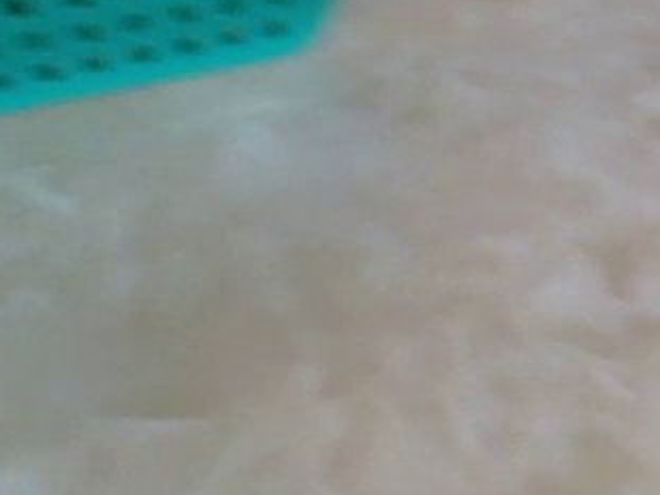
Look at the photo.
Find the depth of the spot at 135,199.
199 millimeters
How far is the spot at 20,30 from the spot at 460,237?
106 millimeters
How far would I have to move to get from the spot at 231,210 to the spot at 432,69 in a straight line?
69 millimeters
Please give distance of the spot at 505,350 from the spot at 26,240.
108 millimeters
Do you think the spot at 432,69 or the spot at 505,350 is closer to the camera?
the spot at 505,350
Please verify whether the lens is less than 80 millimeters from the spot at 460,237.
no
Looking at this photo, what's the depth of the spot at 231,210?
198 millimeters
